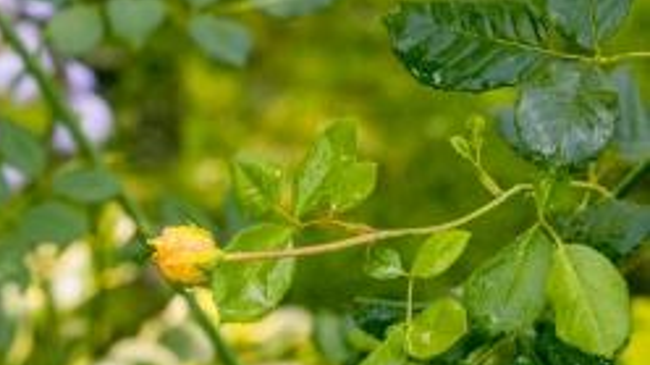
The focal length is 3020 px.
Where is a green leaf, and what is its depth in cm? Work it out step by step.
Location: (467, 40)
Endpoints: (391, 38), (543, 43)
Apparent size = √((543 - 391)² + (43 - 38)²) = 152 px
Actual size ≈ 4.4 cm
Distance = focal length × actual size / apparent size = 3020 × 4.4 / 152 = 87.4 cm
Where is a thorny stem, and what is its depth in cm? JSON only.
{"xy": [95, 158], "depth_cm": 118.1}
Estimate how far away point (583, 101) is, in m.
0.860
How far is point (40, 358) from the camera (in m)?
1.479
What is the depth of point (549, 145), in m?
0.854
